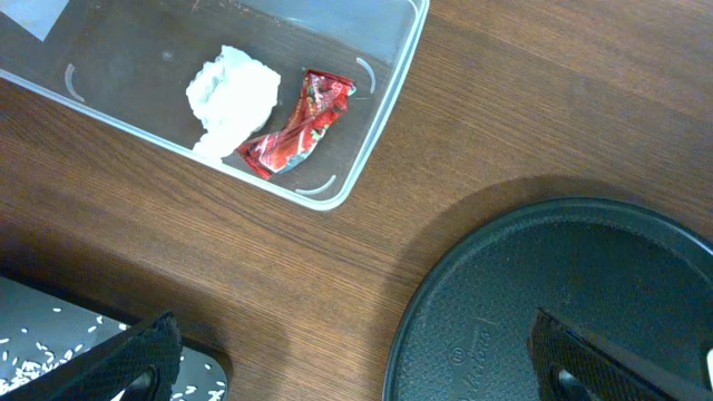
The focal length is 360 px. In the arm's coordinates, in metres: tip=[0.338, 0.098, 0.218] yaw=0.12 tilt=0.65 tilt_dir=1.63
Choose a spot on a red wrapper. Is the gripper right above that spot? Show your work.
Red wrapper: pixel (273, 152)
Where the gripper would land: (344, 290)
Gap right in the picture ≈ -0.060 m
Gap up in the picture ≈ 0.112 m
Picture right, in the arm's axes = (cos(yaw), sin(yaw)) = (cos(0.12), sin(0.12)) = (0.993, 0.120)
Picture up, in the arm's axes = (-sin(yaw), cos(yaw)) = (-0.120, 0.993)
Move = gap right × picture right + gap up × picture up = -0.060 × (0.993, 0.120) + 0.112 × (-0.120, 0.993) = (-0.073, 0.104) m
New position = tip + move = (0.338, 0.098) + (-0.073, 0.104) = (0.265, 0.202) m
Distance to move = √((-0.073)² + 0.104²) = 0.127 m
Lined up (within 0.02 m)? 0.127 ≥ 0.02, so no
